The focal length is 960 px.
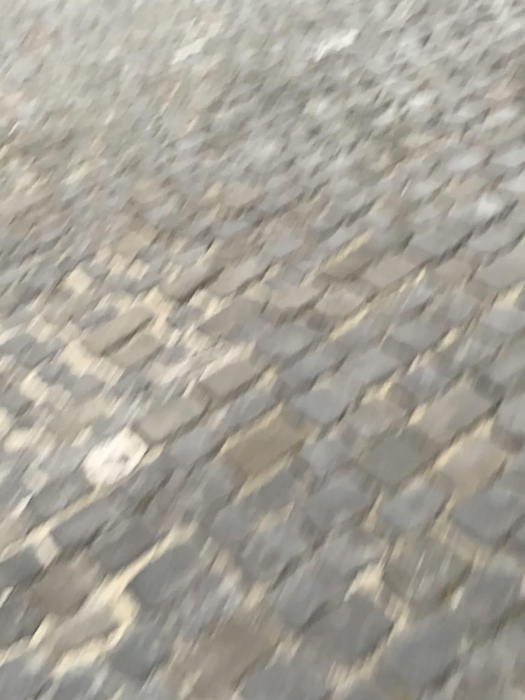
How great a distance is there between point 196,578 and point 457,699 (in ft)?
1.86

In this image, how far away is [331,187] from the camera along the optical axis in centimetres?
308

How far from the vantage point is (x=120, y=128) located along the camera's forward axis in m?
4.17

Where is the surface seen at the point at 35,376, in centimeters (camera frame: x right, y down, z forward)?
(-63, 7, 269)

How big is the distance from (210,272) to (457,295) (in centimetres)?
79

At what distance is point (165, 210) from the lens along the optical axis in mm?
3302

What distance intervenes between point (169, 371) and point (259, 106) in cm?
175

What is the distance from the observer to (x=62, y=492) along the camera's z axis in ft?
7.28

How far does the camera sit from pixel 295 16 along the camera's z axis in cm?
491

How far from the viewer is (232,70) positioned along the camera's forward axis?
4403mm

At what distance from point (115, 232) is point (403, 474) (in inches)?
65.6

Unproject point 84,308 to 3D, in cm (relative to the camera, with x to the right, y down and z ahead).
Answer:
(-54, -13, 290)

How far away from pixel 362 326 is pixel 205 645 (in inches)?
37.2

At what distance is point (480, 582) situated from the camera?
1.69 m

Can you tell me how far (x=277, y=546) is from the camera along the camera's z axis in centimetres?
189

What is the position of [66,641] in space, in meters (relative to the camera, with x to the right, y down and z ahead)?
(-0.37, 0.55, 1.85)

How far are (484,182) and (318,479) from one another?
4.03 ft

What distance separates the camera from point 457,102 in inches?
132
